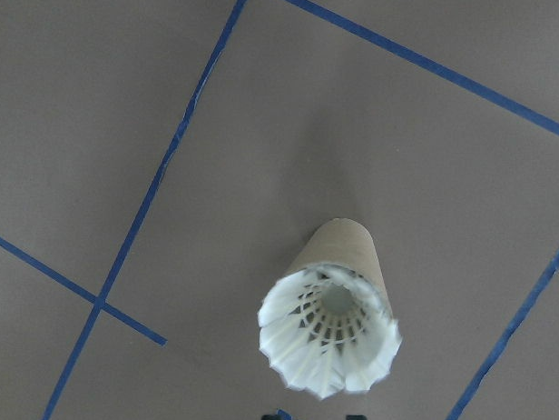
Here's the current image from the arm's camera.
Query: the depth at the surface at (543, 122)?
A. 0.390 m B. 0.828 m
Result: A. 0.390 m
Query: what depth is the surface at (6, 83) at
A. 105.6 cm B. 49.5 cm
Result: B. 49.5 cm
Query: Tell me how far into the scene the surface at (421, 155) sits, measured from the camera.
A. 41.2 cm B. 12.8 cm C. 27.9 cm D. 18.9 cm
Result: A. 41.2 cm
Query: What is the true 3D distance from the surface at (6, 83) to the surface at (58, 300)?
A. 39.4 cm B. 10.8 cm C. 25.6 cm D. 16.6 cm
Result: C. 25.6 cm
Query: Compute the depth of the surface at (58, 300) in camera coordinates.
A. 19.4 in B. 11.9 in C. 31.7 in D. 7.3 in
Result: A. 19.4 in
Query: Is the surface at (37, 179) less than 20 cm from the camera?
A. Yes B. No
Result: B. No
